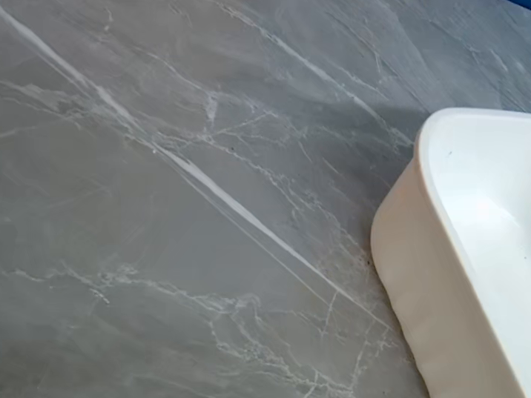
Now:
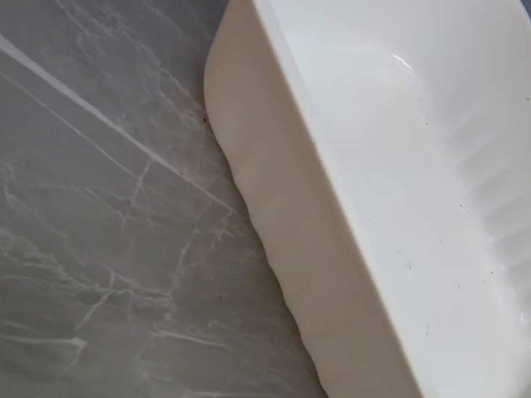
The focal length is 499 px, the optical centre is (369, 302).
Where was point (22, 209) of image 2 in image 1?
[265, 327]
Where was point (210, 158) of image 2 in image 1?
[374, 290]
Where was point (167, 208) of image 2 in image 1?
[348, 326]
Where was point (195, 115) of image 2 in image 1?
[363, 259]
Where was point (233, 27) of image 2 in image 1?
[405, 205]
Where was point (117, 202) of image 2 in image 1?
[318, 322]
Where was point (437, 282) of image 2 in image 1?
out of view
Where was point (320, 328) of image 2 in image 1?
out of view
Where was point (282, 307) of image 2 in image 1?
out of view
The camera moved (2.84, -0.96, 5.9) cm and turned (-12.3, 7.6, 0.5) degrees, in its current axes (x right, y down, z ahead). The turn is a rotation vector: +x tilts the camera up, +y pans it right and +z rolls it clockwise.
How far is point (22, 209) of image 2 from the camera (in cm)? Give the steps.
Same point in image 1: (265, 327)
Lens distortion: small, but non-square pixels can throw off triangulation
Estimated depth ≈ 14.6 cm
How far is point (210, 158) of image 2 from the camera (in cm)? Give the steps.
Same point in image 1: (374, 290)
Lens distortion: small, but non-square pixels can throw off triangulation
Estimated depth ≈ 18.9 cm
